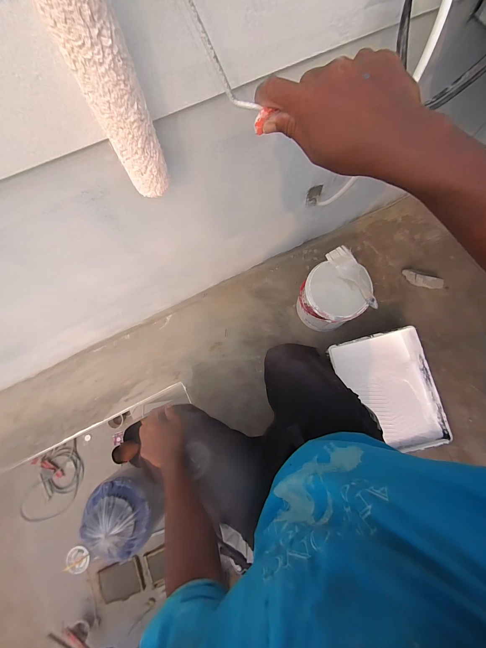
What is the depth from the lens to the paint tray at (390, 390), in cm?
75.3
